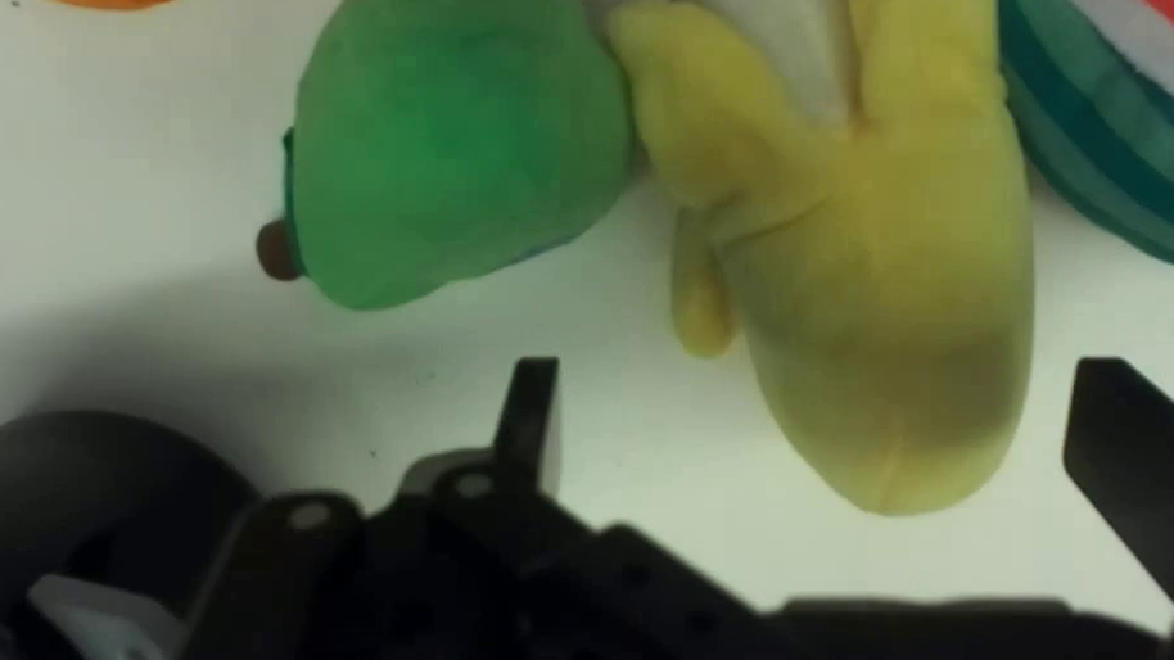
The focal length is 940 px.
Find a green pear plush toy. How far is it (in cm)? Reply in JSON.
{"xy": [459, 141], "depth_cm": 16.0}
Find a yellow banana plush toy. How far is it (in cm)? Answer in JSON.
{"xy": [812, 71], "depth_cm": 16.5}
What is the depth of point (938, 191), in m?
0.165
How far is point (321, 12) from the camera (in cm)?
21.5
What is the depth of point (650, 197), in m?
0.219
